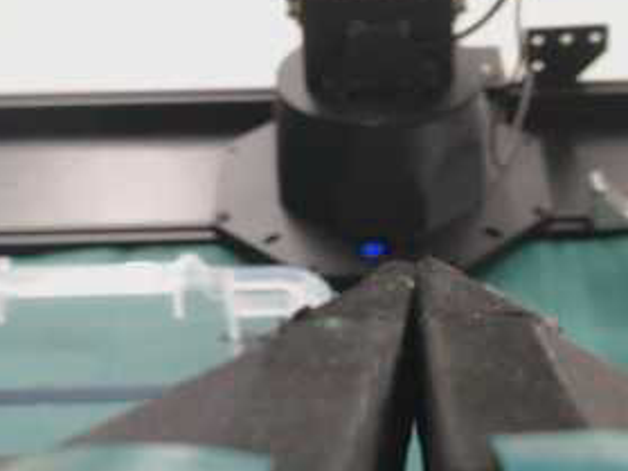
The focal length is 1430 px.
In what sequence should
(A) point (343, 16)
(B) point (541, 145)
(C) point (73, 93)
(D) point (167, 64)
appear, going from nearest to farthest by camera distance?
(A) point (343, 16) < (B) point (541, 145) < (C) point (73, 93) < (D) point (167, 64)

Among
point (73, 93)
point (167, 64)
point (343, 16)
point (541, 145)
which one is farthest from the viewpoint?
point (167, 64)

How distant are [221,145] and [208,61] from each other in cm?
127.0

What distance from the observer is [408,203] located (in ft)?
2.547

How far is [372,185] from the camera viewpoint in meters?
0.771

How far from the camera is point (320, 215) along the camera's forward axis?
79.5 cm

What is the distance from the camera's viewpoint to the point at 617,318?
0.751m

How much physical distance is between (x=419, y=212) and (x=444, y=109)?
0.059 metres

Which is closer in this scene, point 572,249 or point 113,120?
point 572,249

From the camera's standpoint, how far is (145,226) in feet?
2.741

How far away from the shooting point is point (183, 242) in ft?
2.703

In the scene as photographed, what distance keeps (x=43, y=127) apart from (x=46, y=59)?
1.275 meters

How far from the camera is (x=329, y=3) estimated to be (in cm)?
75.9

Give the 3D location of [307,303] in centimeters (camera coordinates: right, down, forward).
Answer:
(-0.3, 2.6, 54.2)

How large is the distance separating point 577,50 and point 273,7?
56.28 inches

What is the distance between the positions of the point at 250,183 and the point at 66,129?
0.543ft

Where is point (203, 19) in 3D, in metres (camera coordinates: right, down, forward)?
(-0.174, -0.341, 2.278)

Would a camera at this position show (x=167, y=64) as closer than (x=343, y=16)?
No

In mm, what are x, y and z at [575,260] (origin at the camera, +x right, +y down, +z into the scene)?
(144, 14, 785)

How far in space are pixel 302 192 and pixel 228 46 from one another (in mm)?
1435

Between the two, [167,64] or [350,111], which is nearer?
[350,111]

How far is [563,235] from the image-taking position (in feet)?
2.638

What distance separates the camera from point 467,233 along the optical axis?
0.787 m
